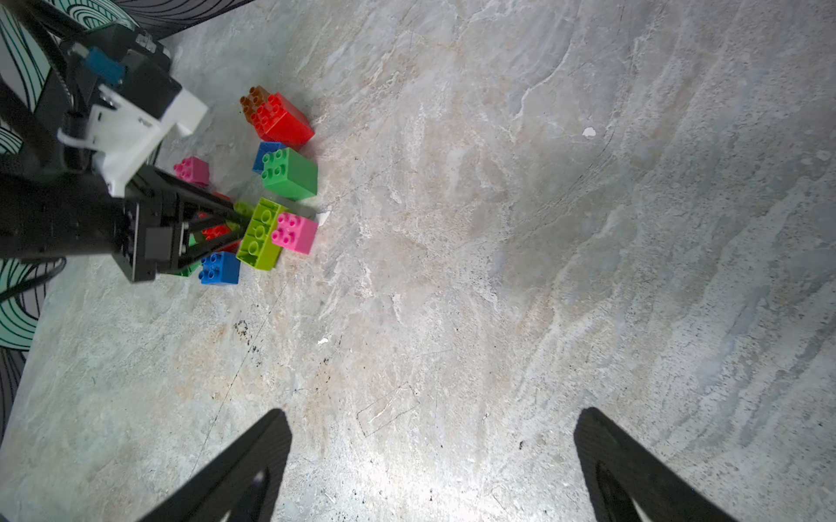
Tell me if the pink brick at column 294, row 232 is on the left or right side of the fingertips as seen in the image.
left

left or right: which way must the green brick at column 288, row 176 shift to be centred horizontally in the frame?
right

